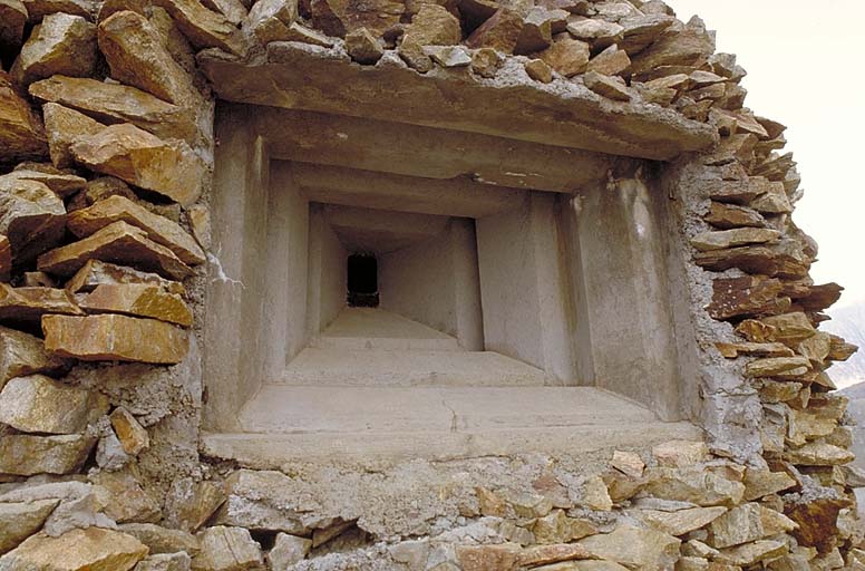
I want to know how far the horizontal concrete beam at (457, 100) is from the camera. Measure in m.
1.75

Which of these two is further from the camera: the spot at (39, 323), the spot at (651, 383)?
spot at (651, 383)

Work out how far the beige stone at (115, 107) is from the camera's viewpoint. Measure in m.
1.42

